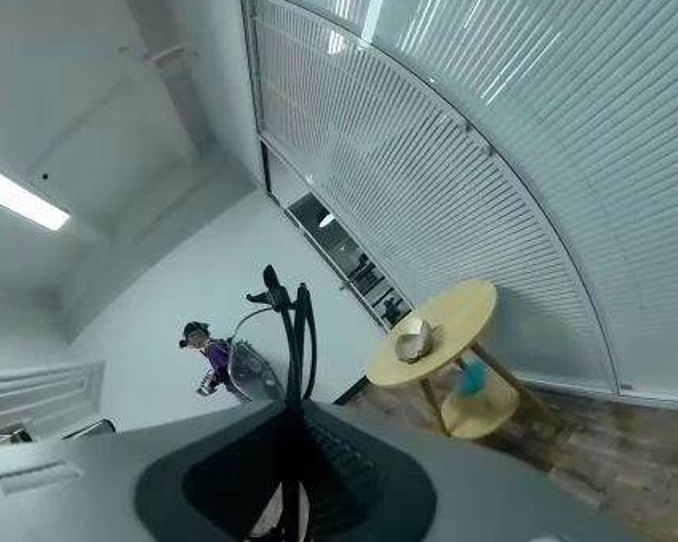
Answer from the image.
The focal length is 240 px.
> Do you think the surface at column 112, row 341 or the case at column 414, row 344 is closer to the camera? Format: JSON
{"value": "case at column 414, row 344"}
> How much distance separates the camera from the table at column 451, row 315? Use m. Roughly is fine. Format: JSON
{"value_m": 0.9}
> How far from the camera would you say the surface at column 342, row 205 is? Use m. Roughly is fine. Format: JSON
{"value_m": 1.6}
> Checking: how far is the case at column 414, row 344 from the surface at column 167, row 195? Use m. Roughly is fine. Format: JSON
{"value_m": 3.2}
> For this image, determine the depth of the surface at column 170, row 224. Use m. Roughly is fine. Format: JSON
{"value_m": 2.5}
> Which has more distance from the camera: the surface at column 501, row 371 or the surface at column 167, row 195? Format: JSON
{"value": "surface at column 167, row 195"}
